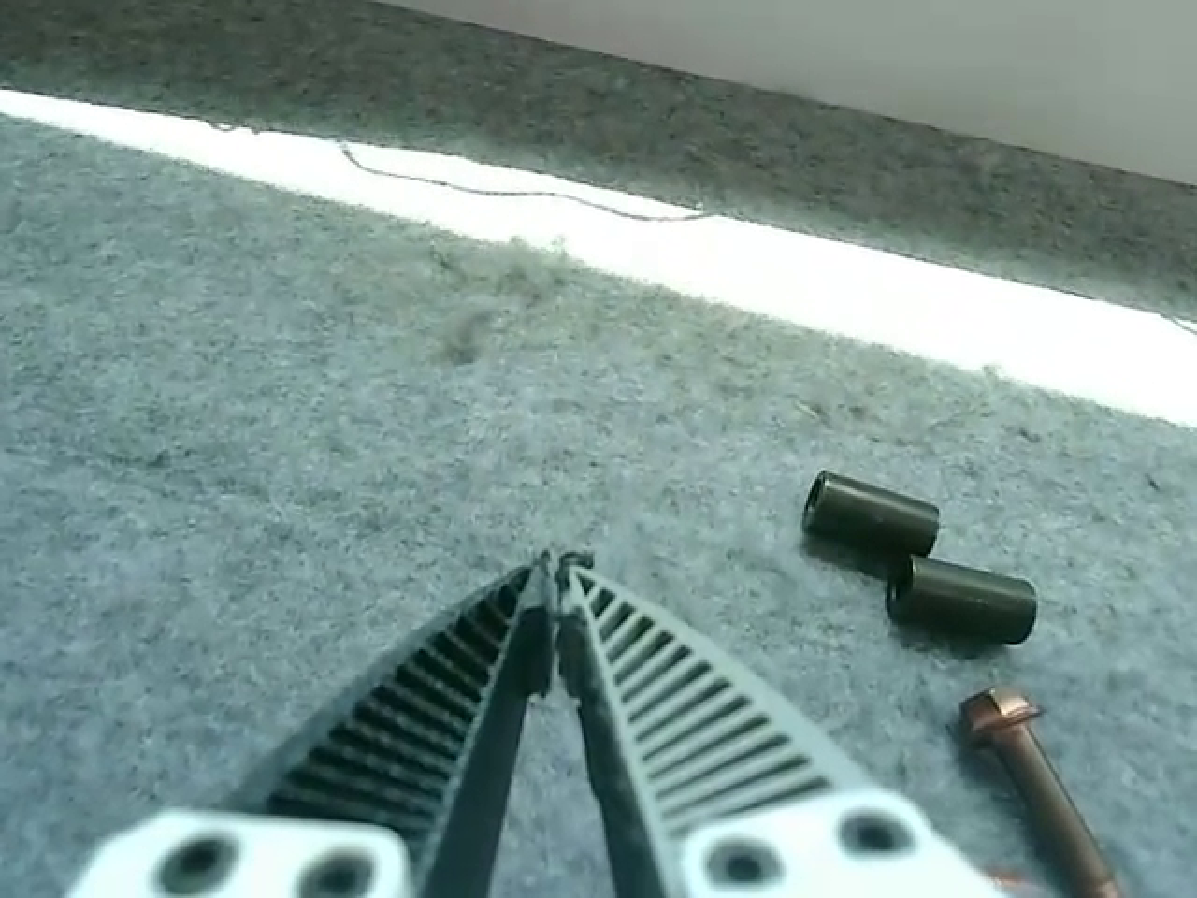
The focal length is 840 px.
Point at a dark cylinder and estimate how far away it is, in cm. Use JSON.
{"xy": [945, 597], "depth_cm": 22.4}
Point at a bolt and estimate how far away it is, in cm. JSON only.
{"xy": [995, 715], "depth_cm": 20.3}
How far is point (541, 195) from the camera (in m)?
0.339
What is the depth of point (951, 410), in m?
0.291
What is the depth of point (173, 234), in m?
0.293
